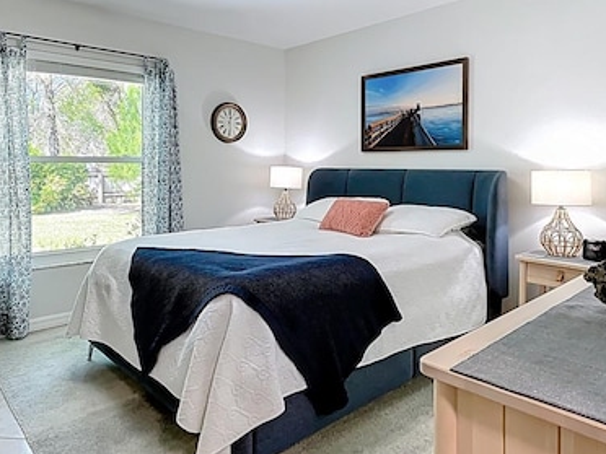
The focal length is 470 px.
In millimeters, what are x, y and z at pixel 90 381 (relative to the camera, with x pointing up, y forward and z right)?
(-863, 2778, -1214)

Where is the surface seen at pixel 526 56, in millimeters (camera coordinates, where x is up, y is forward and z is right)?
(1228, 3220, 1597)

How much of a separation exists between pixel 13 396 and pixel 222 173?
2.59 meters

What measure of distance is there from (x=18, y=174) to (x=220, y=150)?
5.92ft

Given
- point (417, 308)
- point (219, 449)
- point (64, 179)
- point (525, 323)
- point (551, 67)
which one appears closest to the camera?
point (525, 323)

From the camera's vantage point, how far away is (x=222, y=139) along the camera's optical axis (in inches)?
179

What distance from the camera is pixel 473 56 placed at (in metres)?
3.49

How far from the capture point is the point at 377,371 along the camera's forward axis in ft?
7.86

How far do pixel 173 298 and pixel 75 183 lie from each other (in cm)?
222

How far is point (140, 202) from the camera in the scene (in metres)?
4.09

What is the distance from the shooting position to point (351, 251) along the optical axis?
266 cm

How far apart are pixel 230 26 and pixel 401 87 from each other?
1.68 m

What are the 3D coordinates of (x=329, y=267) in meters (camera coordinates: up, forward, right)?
(-0.18, 2.22, 0.12)

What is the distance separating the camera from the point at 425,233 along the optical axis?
3.11 metres

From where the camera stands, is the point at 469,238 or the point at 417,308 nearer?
the point at 417,308

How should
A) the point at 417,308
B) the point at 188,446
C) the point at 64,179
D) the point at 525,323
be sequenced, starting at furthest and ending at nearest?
the point at 64,179 → the point at 417,308 → the point at 188,446 → the point at 525,323

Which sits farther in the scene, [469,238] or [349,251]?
[469,238]

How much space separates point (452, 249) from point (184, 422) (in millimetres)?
1830

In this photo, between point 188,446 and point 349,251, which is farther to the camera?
point 349,251

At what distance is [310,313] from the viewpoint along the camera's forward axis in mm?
2018

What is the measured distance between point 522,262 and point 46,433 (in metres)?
2.78

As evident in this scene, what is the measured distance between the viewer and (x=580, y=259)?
2.88m

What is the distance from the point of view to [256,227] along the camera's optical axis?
11.9ft
